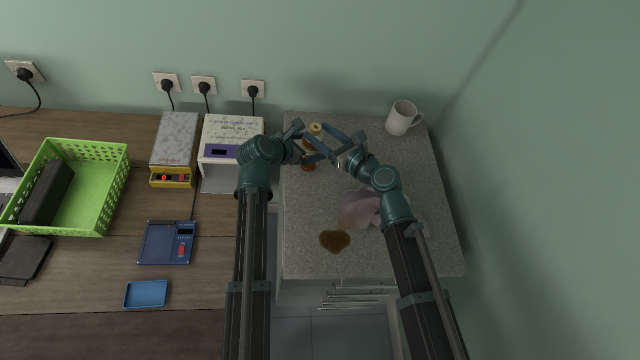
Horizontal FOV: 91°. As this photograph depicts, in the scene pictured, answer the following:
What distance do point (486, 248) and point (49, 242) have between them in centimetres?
112.4

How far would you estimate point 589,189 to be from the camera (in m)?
0.601

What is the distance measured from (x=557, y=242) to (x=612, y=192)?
15.2cm

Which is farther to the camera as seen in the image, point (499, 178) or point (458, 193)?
point (458, 193)

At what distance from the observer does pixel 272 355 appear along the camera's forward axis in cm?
138.5

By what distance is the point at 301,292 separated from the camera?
1.108 metres

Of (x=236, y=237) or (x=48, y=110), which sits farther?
(x=48, y=110)

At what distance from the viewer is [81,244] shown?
78.7 centimetres

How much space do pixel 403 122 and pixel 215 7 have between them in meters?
0.621

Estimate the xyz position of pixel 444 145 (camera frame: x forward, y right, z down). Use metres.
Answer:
(1.111, 0.438, -0.121)

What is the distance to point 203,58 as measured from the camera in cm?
87.9

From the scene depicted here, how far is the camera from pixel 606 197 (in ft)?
1.869

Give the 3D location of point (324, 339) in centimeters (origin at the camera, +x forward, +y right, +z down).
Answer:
(144.8, 2.1, 73.1)

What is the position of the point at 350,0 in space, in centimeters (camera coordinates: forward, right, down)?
(76.0, 7.3, -43.2)

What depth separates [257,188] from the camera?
1.829 ft

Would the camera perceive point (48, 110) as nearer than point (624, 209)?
No

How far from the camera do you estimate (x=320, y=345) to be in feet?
4.701

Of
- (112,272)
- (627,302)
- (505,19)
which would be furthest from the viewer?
(505,19)

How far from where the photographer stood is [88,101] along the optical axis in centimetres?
99.3

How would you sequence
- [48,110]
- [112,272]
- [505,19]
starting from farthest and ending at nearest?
1. [48,110]
2. [505,19]
3. [112,272]

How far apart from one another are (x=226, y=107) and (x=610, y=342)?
1.090m

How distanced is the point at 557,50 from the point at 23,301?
4.251 feet

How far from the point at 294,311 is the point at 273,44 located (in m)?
1.173
